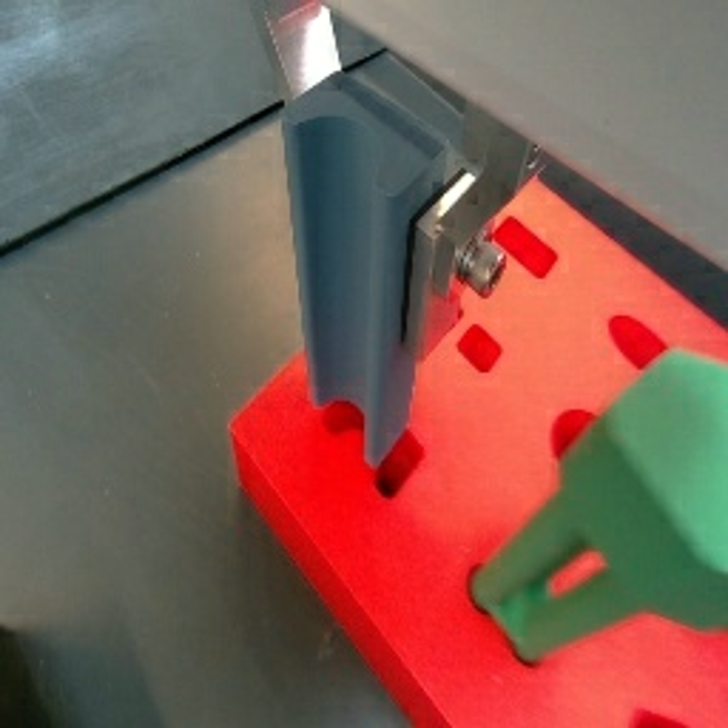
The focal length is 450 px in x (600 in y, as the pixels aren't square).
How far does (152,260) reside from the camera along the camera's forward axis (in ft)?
0.952

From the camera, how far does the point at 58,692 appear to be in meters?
0.186

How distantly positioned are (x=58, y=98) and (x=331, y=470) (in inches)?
10.44

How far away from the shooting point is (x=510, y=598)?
0.161 metres

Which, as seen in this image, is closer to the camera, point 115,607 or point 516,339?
point 115,607

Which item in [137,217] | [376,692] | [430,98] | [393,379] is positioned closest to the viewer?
[393,379]

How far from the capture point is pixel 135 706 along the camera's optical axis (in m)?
0.187

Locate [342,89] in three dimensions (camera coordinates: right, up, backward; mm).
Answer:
(-3, 54, -116)

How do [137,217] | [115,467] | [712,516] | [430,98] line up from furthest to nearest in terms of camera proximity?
[430,98]
[137,217]
[115,467]
[712,516]

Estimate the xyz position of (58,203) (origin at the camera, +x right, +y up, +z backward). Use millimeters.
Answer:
(-196, 80, -290)

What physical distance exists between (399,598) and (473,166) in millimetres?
122

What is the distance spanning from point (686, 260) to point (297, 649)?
1.080ft

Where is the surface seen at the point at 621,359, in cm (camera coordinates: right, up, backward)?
(14.1, 0.2, -23.3)

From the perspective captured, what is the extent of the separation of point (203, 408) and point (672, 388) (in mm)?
219

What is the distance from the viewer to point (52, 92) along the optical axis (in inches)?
11.22

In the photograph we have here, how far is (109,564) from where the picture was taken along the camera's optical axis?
209 mm

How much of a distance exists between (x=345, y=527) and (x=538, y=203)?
0.202 metres

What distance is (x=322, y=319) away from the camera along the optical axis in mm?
154

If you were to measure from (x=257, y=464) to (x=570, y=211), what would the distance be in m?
0.227

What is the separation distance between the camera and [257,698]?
193 mm

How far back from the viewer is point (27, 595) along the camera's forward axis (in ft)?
0.655

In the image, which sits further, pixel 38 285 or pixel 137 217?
pixel 137 217

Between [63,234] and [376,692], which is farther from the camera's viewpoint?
[63,234]
